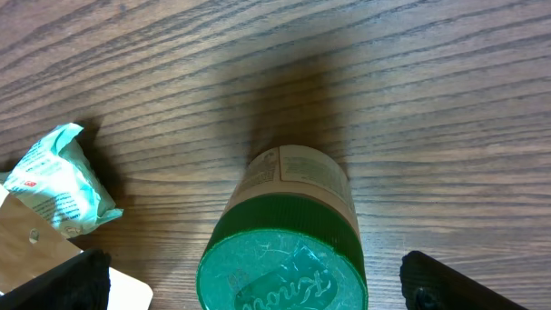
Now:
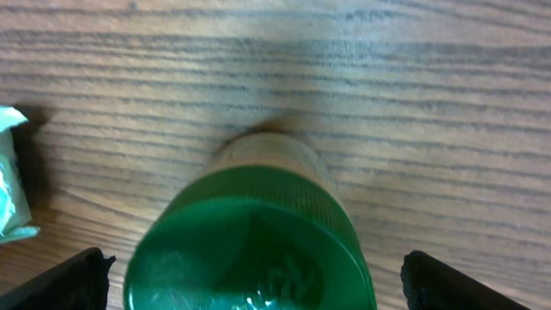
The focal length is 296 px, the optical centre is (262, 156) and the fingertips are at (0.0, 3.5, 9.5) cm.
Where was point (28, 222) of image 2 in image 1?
[114, 206]
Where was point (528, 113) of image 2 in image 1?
out of view
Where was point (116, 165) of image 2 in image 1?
[160, 145]
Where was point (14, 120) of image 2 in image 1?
[76, 131]
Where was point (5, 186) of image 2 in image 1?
[87, 181]
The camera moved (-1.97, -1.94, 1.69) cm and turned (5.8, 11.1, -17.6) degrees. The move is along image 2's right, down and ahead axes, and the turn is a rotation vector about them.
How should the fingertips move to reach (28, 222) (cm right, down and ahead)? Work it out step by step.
In image 1: (114, 206)
Lens distortion: small
With the camera's turn undone = (114, 206) rotated by (-5.8, -11.1, 17.6) degrees = (16, 182)
Shift in y = 182 - 222 = -40 px
Pixels from centre = 182 - 156 = 26 px
Depth = (focal length * move down - pixels from centre * move ahead) / shift = (296 * (-1.94) - 26 * 1.69) / (-40) = (-574.24 - 43.94) / (-40) = -618.18 / (-40) = 15.5 cm
Right of the camera: about -12.5 cm
Down from the camera: about 3.5 cm
Offset = (right, down, depth) - fingertips = (-12.5, 3.5, 15.5) - (0.0, 3.5, 9.5) = (-12.5, 0.0, 6.0) cm
Would closing now pinch that exact spot? no
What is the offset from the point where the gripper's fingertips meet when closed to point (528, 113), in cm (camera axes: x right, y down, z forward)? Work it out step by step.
In image 1: out of view, so can't triangulate
Estimated depth: about 13.7 cm
Right of the camera: about 12.5 cm
Down from the camera: about -2.1 cm
Offset = (right, down, depth) - fingertips = (12.5, -2.1, 13.7) - (0.0, 3.5, 9.5) = (12.5, -5.6, 4.2) cm
Would closing now pinch that exact spot? no
